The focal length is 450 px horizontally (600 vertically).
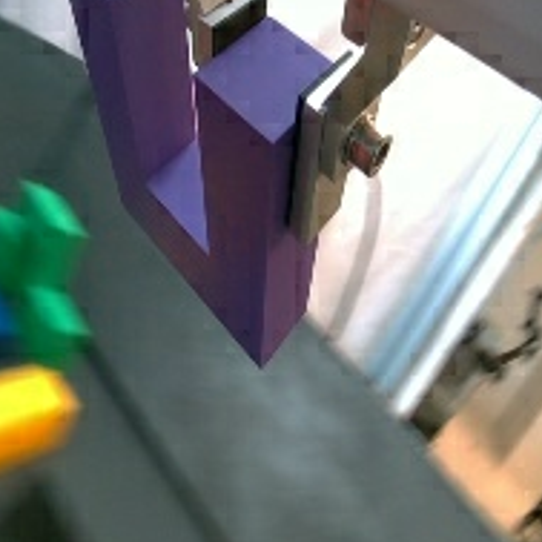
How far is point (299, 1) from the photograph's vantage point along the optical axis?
2.198 feet

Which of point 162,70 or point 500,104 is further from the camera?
point 500,104

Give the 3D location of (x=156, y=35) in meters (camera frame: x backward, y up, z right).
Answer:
(-0.161, 0.065, -0.042)

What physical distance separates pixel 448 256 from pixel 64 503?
50.2 centimetres

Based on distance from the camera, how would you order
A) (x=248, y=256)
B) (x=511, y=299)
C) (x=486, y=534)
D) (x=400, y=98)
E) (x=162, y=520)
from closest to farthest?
(x=248, y=256), (x=162, y=520), (x=486, y=534), (x=400, y=98), (x=511, y=299)

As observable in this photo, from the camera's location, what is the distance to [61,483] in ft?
1.20

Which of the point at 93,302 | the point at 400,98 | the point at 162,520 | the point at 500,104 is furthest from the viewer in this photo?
the point at 400,98

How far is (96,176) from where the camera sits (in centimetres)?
59.7

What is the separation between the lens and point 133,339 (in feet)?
1.68

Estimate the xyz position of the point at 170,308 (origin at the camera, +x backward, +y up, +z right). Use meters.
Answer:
(-0.530, -0.033, -0.120)

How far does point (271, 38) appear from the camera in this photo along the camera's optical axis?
0.425ft

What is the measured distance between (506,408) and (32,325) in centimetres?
262.4

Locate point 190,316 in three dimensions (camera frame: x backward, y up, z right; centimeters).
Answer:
(-52.7, -4.1, -9.5)

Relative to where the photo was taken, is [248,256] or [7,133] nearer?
[248,256]

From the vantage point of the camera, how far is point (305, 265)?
6.71 inches

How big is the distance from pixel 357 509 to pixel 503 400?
240.0 centimetres

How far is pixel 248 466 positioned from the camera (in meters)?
0.47

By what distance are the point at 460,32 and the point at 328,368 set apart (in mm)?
460

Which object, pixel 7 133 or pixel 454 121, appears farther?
pixel 454 121

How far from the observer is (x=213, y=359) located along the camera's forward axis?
50.7 centimetres

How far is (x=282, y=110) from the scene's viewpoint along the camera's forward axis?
0.12 metres

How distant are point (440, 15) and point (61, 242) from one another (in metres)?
0.42

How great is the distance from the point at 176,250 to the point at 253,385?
12.56 inches
